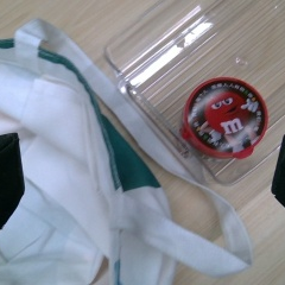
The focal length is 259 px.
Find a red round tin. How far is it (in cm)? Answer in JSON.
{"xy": [225, 118], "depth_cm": 19.9}
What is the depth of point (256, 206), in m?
0.264
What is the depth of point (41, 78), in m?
0.249
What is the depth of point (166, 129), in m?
0.285
